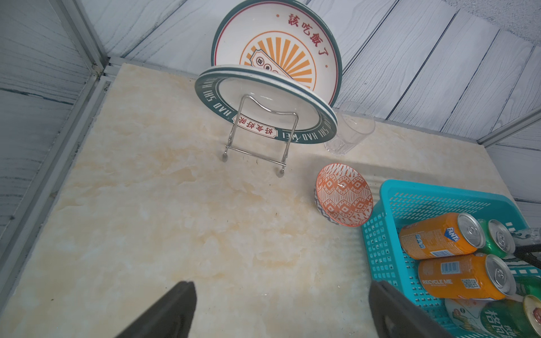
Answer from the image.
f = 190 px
- the turquoise basket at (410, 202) offset left or right of the jaws: 25 centimetres to the right.
- the orange can at (446, 235) forward offset from the fingertips along the tool axis: 17 centimetres.
- the orange-patterned bowl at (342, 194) depth: 39 centimetres.
- the orange can at (446, 235) lateral offset from jaws: 28 centimetres to the right.
- tool tip to the turquoise basket along axis: 24 centimetres.
- the orange-patterned bowl left-right relation to gripper: Right.
